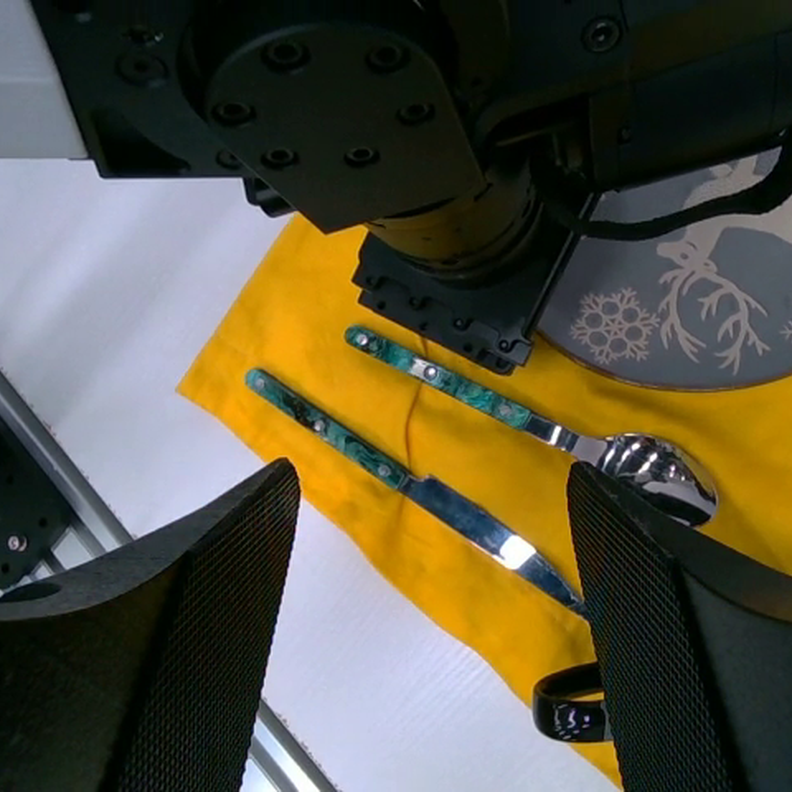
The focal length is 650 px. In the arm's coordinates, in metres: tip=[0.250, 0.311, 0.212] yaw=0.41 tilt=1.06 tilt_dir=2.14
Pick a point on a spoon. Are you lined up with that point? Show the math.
Spoon: pixel (645, 462)
Where the gripper would land, going straight down: (535, 489)
Offset right in the image ≈ 0.053 m
Offset up in the image ≈ 0.012 m
Image right, in the arm's axes = (cos(yaw), sin(yaw)) = (cos(0.41), sin(0.41)) = (0.917, 0.399)
Image up, in the arm's axes = (-sin(yaw), cos(yaw)) = (-0.399, 0.917)
Move = offset right × image right + offset up × image up = 0.053 × (0.917, 0.399) + 0.012 × (-0.399, 0.917) = (0.044, 0.032) m
Goal = tip + move = (0.250, 0.311) + (0.044, 0.032) = (0.294, 0.343) m
Distance to move = √(0.044² + 0.032²) = 0.054 m
Lined up (within 0.02 m)? 0.054 ≥ 0.02, so no
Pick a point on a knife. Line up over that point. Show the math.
Knife: pixel (429, 494)
Where the gripper would land, going straight down: (535, 489)
Offset right in the image ≈ -0.057 m
Offset up in the image ≈ -0.003 m
Image right, in the arm's axes = (cos(yaw), sin(yaw)) = (cos(0.41), sin(0.41)) = (0.917, 0.399)
Image up, in the arm's axes = (-sin(yaw), cos(yaw)) = (-0.399, 0.917)
Move = offset right × image right + offset up × image up = -0.057 × (0.917, 0.399) + (-0.003) × (-0.399, 0.917) = (-0.051, -0.025) m
Goal = tip + move = (0.250, 0.311) + (-0.051, -0.025) = (0.199, 0.286) m
Distance to move = √((-0.051)² + (-0.025)²) = 0.057 m
Lined up already (within 0.02 m)? 0.057 ≥ 0.02, so no
